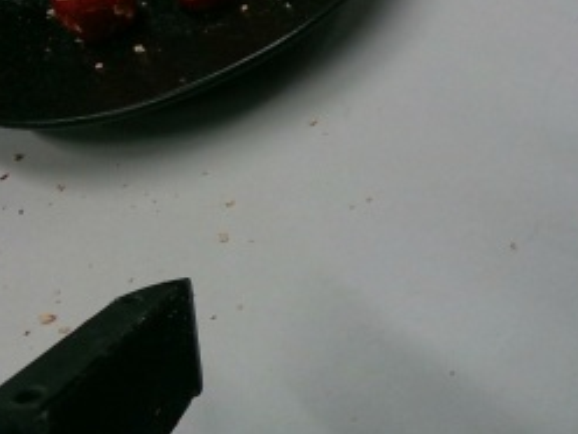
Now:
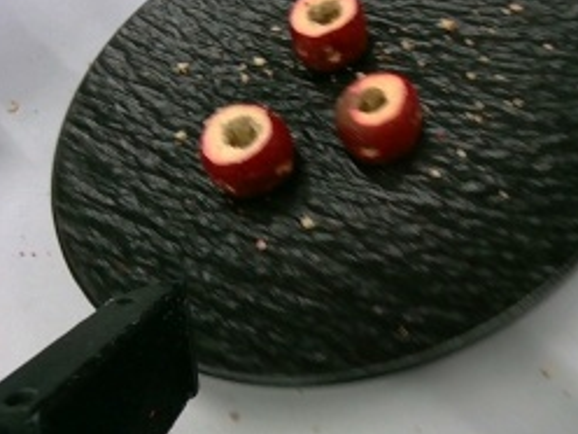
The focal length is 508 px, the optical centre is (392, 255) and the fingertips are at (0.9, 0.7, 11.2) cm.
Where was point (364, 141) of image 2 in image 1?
out of view
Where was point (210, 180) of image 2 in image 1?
[61, 21]
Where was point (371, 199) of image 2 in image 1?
[193, 30]
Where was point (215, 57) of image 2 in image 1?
out of view
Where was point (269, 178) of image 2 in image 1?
[109, 18]
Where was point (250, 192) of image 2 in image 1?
[96, 34]
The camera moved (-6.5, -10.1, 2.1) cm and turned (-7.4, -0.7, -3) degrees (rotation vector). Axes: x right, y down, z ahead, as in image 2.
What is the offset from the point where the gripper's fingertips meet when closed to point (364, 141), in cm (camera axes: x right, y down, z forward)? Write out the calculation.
Same point in image 1: out of view, so can't triangulate
Depth by eye ≈ 16.3 cm
Right of the camera = (x − centre x) × depth ÷ focal length = (364 − 392) × 16.3 ÷ 508 = -0.9 cm
Down from the camera = (y − centre y) × depth ÷ focal length = (141 − 255) × 16.3 ÷ 508 = -3.7 cm
From the fingertips = (right, down, depth) − fingertips = (-0.9, -3.7, 16.3) − (0.9, 0.7, 11.2) = (-1.8, -4.4, 5.1) cm
Between the fingers? no
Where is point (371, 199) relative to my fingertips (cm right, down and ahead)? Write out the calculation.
Same point in image 1: (193, 30)
Lens distortion: small
With the camera's turn undone = (193, 30) rotated by (7.4, 0.7, 3) degrees = (201, -63)
Parallax in y = -63 − 199 = -262 px
Pixels from centre = -63 − 255 = -318 px
Depth = (focal length × move down − pixels from centre × move ahead) ÷ parallax = (508 × (-10.1) − (-318) × 2.1) ÷ (-262) = (-5130.8 − (-667.8)) ÷ (-262) = -4463 ÷ (-262) = 17.0 cm
Right of the camera = (x − centre x) × depth ÷ focal length = (371 − 392) × 17.0 ÷ 508 = -0.7 cm
Down from the camera = (y − centre y) × depth ÷ focal length = (199 − 255) × 17.0 ÷ 508 = -1.9 cm
From the fingertips = (right, down, depth) − fingertips = (-0.7, -1.9, 17.0) − (0.9, 0.7, 11.2) = (-1.6, -2.6, 5.8) cm
Between the fingers? no
